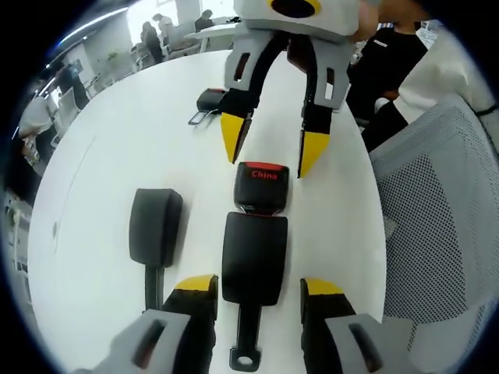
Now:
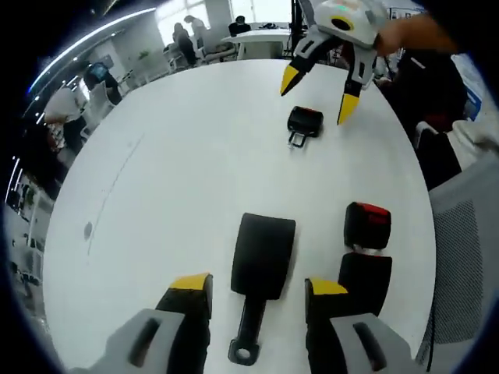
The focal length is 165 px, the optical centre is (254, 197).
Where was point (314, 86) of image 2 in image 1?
hidden
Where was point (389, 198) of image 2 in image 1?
hidden
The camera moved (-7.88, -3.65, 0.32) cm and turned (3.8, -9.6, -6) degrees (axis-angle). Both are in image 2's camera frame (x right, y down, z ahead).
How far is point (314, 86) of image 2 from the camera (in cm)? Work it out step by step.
Match in image 1: hidden, so can't triangulate
Estimated depth ~ 31.2 cm
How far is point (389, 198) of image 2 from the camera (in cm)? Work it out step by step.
Match in image 1: hidden, so can't triangulate
Estimated depth ~ 17.4 cm
